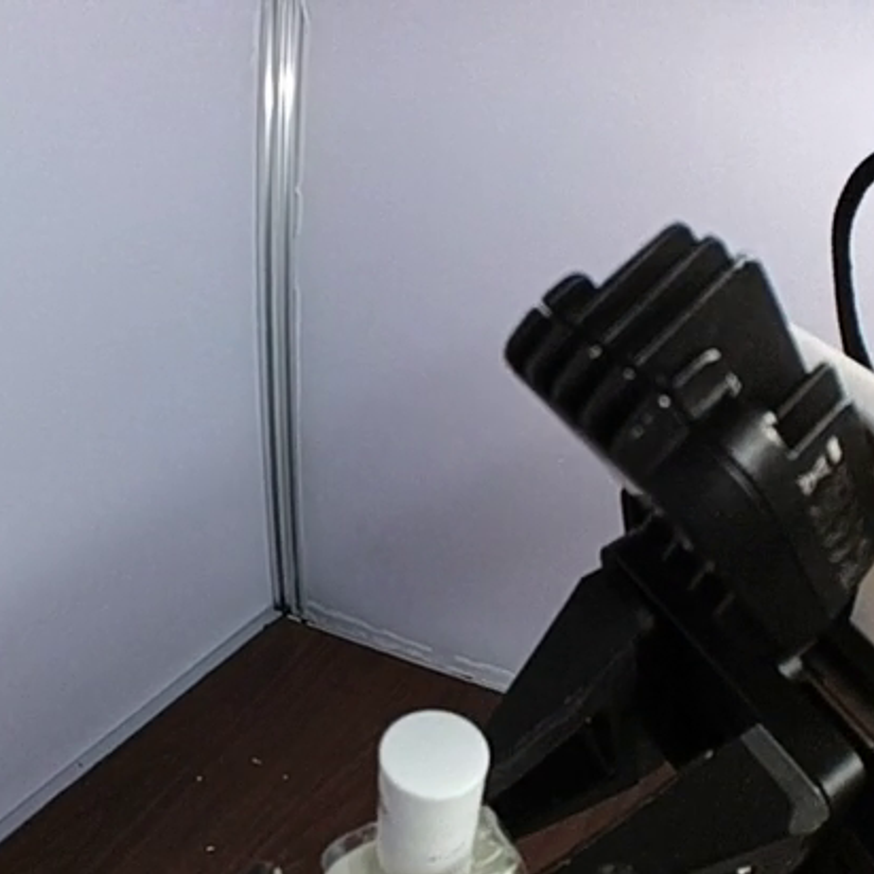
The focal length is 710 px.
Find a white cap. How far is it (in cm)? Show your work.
Pixel: (435, 754)
Opposite edges: (380, 796), (480, 800)
Size in pixels = sqrt((480 - 380)**2 + (800 - 796)**2) = 100 px
True size ~ 1.4 cm
Depth = focal length * true size / size in pixels = 710 * 1.4 / 100 = 9.9 cm
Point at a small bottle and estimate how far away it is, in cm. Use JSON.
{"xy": [435, 858], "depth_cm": 10.4}
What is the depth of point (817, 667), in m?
0.11
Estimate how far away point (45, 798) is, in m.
0.58
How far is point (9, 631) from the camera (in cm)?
54.9
